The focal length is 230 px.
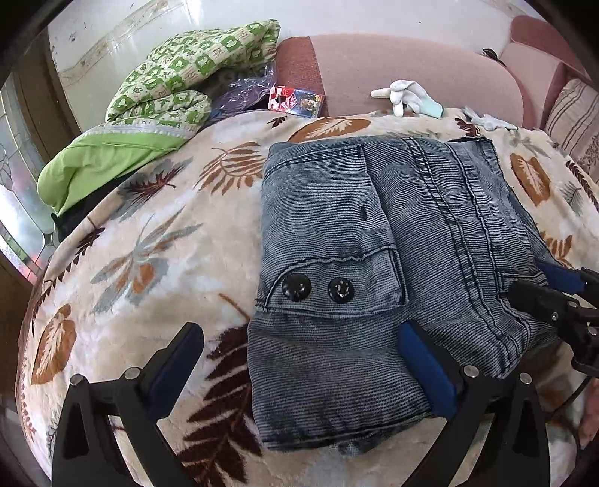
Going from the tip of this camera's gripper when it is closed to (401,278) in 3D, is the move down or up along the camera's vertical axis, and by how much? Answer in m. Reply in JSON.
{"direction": "up", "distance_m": 0.024}

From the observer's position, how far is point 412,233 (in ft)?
0.388

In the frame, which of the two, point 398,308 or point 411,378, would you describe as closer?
point 411,378

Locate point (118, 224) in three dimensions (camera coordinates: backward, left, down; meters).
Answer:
(-0.278, 0.285, -0.052)

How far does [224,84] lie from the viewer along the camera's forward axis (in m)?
0.441

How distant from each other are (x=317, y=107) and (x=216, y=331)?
0.461m

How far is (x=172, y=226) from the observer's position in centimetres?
23.3

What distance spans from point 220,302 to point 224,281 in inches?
0.77

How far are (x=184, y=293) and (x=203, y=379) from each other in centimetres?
7.3

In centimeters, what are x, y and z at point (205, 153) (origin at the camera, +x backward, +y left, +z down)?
(-34.9, 16.3, -18.1)

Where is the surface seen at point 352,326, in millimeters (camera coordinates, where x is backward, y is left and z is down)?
(-106, -26, 33)

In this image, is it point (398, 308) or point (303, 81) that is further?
point (303, 81)

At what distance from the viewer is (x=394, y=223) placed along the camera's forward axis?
12.5cm

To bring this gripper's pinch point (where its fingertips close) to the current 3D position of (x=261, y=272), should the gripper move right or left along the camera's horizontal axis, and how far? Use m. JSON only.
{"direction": "left", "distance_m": 0.020}

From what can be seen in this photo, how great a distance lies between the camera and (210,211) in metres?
0.238

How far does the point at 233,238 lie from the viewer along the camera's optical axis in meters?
0.205

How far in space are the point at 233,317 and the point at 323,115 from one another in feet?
1.499

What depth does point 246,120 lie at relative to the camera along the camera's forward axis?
0.394 m

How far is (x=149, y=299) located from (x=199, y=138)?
0.354 meters

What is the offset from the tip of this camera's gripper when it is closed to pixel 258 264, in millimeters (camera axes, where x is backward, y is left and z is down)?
(-51, 31, -29)

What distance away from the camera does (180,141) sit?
356 millimetres

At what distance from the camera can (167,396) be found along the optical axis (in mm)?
64

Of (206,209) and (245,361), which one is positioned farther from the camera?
(206,209)

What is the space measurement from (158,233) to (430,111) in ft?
1.833

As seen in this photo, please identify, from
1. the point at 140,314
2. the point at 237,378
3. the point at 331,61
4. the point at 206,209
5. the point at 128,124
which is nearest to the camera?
the point at 237,378

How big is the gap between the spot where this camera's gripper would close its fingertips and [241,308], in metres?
0.048

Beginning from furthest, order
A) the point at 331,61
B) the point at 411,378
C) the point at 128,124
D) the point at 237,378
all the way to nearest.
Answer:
the point at 331,61 > the point at 128,124 > the point at 237,378 > the point at 411,378
